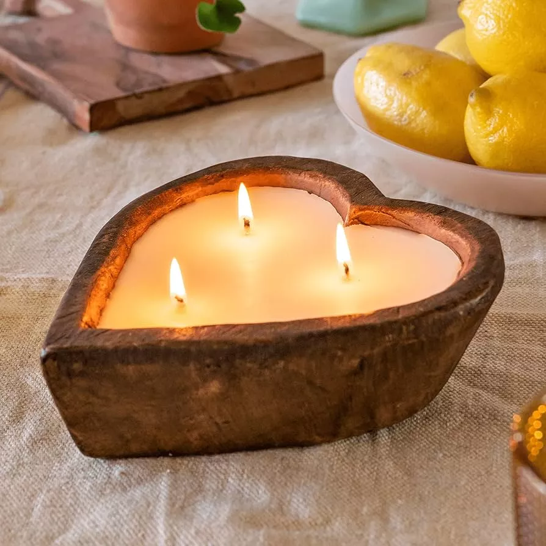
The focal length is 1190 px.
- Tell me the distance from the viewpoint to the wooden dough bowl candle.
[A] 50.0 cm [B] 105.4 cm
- [A] 50.0 cm
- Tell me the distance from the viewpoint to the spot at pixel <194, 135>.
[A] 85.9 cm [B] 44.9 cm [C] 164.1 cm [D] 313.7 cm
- [A] 85.9 cm
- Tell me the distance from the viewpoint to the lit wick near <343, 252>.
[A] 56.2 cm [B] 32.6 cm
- [A] 56.2 cm
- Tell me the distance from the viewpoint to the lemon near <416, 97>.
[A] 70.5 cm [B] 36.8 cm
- [A] 70.5 cm
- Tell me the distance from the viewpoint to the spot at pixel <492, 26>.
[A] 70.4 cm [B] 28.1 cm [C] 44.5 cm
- [A] 70.4 cm
